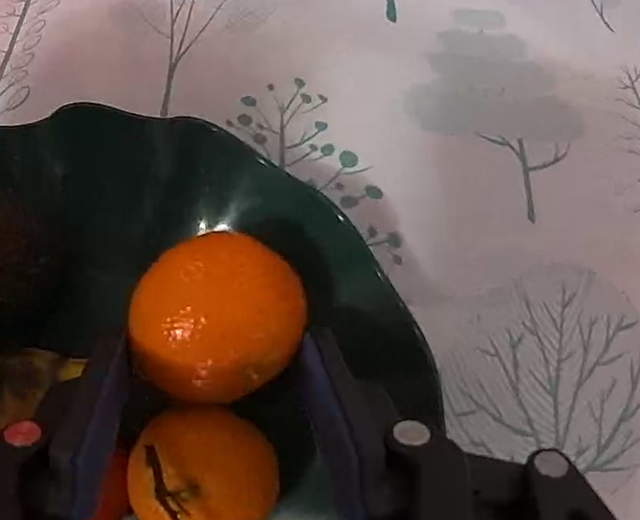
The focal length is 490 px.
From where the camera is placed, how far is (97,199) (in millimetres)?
147

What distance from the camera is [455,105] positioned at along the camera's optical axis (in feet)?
0.568

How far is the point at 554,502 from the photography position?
6.8 cm

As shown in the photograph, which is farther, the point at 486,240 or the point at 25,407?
the point at 486,240

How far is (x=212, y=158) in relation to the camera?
0.140 meters

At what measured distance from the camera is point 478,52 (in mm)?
180

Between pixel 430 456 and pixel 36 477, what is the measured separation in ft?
0.215

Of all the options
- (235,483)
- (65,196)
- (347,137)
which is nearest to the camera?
(235,483)

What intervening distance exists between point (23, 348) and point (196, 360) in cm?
6.3

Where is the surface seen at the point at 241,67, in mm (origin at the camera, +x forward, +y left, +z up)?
(179, 29, 75)

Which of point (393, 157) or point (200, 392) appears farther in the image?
point (393, 157)

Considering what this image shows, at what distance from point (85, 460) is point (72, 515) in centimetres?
1.2

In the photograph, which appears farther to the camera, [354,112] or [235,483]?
[354,112]

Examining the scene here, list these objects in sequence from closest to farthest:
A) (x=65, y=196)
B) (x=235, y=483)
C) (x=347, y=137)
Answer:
(x=235, y=483)
(x=65, y=196)
(x=347, y=137)

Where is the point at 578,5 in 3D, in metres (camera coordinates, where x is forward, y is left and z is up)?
(0.190, -0.133, 0.115)

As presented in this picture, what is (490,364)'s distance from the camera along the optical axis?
14.7cm

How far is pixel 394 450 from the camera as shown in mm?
79

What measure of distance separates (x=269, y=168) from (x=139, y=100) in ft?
0.252

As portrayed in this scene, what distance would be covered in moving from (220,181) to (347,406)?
79 mm

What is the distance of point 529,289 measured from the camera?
15.4cm

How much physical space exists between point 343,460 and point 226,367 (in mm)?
38

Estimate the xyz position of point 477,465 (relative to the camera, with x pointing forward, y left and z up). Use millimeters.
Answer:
(82, -31, -38)

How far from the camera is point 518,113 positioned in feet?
0.564
